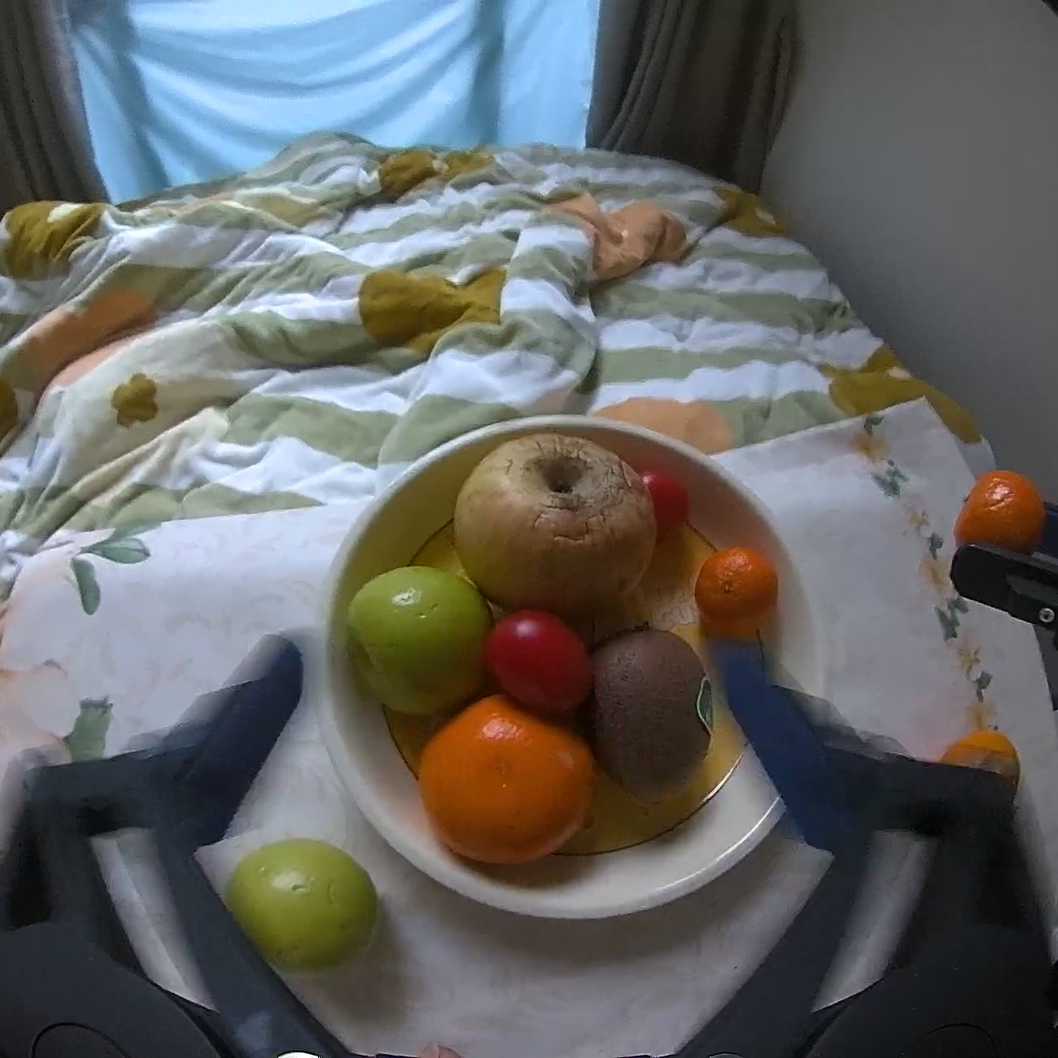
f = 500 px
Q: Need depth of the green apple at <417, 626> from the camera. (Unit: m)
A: approximately 0.149 m
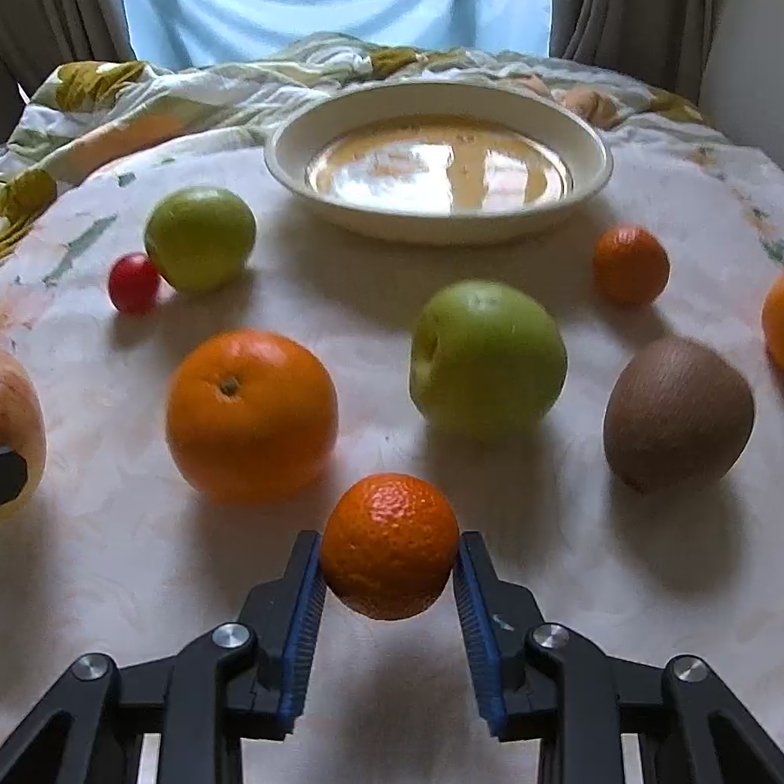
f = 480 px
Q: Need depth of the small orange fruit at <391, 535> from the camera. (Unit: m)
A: approximately 0.102 m
